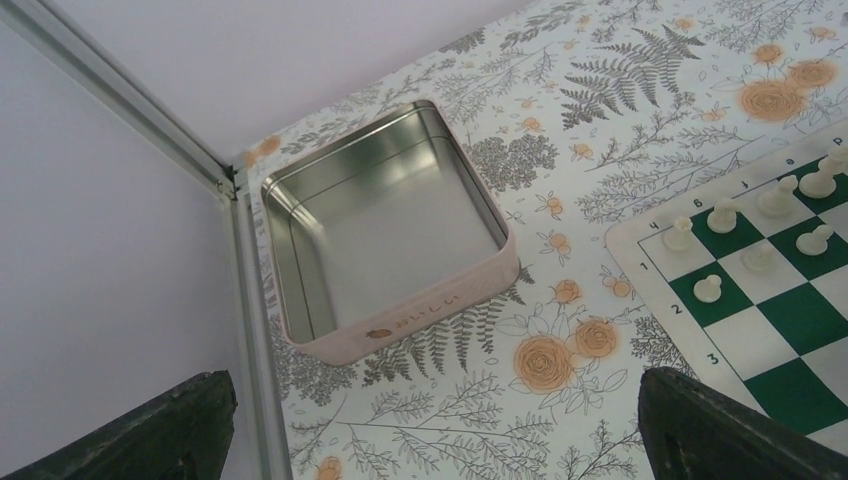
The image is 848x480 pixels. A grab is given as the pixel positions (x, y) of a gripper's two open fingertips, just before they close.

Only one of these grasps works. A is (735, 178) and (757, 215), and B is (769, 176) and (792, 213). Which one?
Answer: B

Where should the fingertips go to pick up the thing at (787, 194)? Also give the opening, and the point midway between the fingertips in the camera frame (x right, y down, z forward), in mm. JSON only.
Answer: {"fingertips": [[770, 177], [787, 213]], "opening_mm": 31, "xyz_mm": [254, -31, 308]}

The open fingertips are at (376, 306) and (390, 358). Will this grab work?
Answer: Yes

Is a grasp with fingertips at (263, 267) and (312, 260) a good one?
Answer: Yes

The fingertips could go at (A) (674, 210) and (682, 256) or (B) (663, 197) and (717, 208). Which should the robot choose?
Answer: A

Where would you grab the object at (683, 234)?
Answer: [[652, 225], [705, 240]]

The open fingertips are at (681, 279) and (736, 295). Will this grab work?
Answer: No

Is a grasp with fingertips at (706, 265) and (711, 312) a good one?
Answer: Yes

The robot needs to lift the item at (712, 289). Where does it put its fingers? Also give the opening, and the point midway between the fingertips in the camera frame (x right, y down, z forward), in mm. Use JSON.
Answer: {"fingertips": [[683, 315], [732, 260]], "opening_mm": 54, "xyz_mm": [193, 34, 294]}

